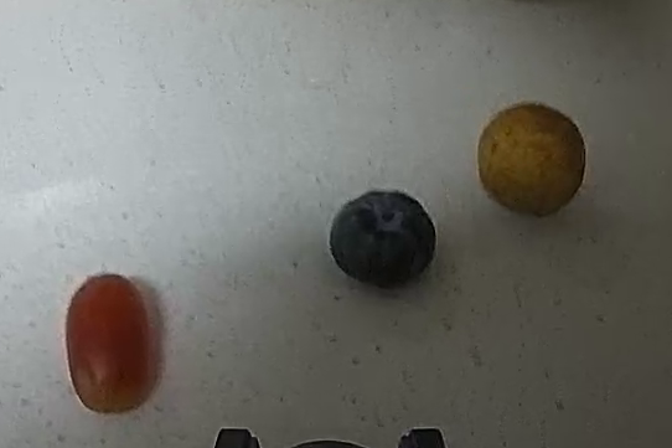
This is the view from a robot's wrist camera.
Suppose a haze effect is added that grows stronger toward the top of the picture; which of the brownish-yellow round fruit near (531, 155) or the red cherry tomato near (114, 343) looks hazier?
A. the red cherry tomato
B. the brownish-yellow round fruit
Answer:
B
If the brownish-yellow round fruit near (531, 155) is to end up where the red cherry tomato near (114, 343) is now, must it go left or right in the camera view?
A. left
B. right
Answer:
A
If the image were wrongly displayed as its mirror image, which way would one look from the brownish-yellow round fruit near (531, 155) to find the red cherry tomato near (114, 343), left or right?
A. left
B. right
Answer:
B
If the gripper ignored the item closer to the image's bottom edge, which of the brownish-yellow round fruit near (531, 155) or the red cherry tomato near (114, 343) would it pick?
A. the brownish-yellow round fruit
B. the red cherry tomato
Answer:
A
